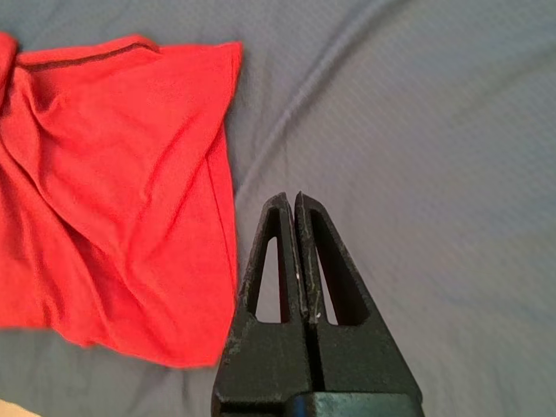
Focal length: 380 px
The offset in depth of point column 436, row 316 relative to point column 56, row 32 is -5.6 inches.
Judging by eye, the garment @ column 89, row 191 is 14.3 inches from the camera.
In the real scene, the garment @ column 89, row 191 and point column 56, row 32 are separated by 8.0 inches, point to point.
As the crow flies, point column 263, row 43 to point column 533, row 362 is 13.3 inches.
